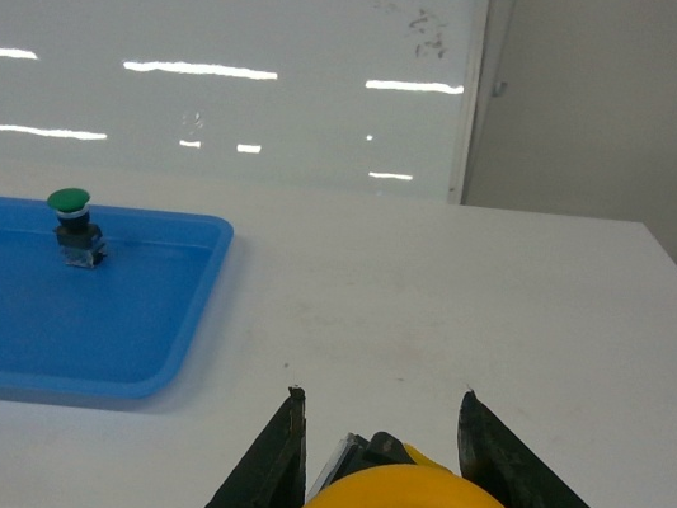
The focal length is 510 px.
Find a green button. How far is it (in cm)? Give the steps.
Pixel: (67, 201)
Edge pixels: (47, 200), (88, 200)
Size in the image = 88 - 47 = 41 px
True size ≈ 3.8 cm
Depth = focal length · true size / size in the image = 510 · 3.8 / 41 = 47.3 cm
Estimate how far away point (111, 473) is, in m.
0.364
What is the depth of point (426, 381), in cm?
45.3
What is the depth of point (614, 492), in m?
0.387
